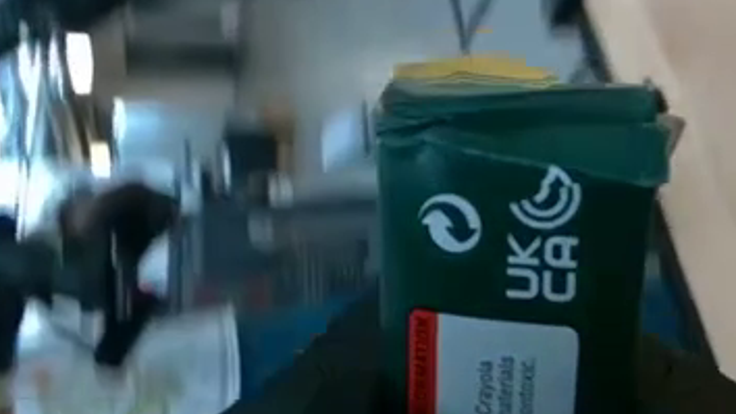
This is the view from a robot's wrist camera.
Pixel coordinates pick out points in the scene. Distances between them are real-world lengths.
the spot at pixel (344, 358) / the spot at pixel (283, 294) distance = 151.7 centimetres
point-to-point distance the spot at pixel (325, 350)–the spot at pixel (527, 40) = 218.5 centimetres
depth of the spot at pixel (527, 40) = 212.6 centimetres
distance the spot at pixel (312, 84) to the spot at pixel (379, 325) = 510.1 centimetres
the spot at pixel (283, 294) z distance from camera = 156.7 centimetres
